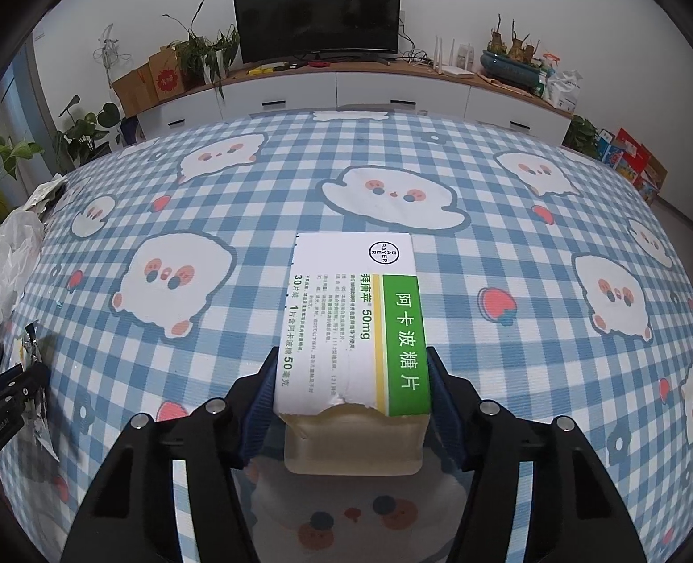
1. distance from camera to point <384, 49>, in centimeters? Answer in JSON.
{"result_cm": 88.5}
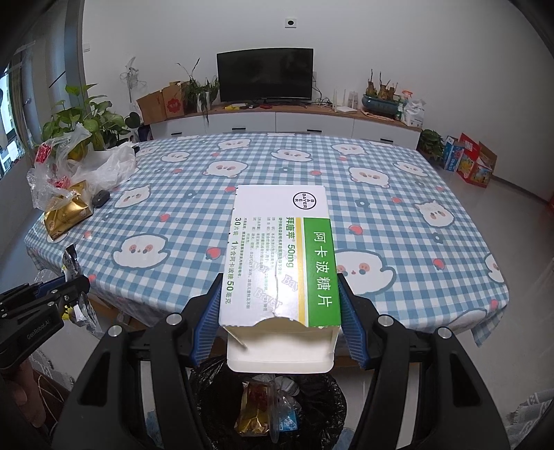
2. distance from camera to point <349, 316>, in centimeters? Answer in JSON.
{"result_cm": 8.4}
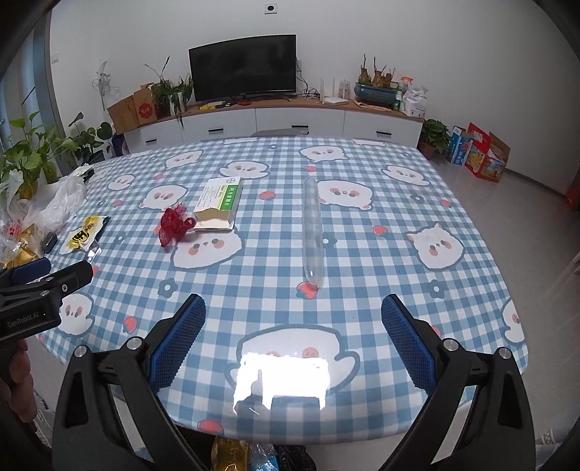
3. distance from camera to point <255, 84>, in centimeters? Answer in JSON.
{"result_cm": 123.5}
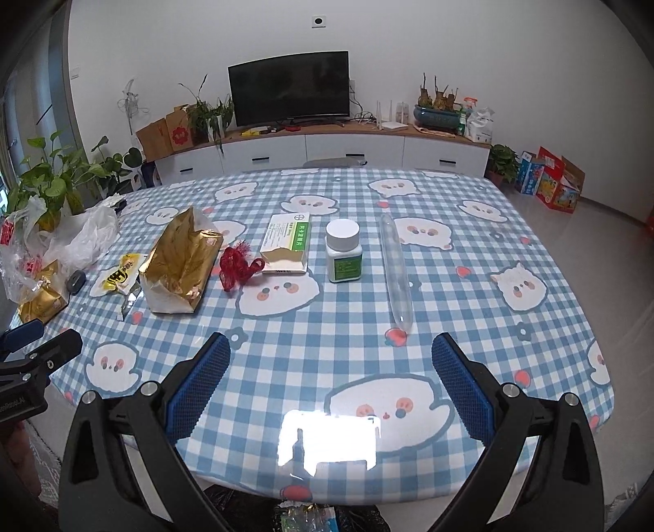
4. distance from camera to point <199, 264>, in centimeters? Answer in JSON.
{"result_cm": 32.2}
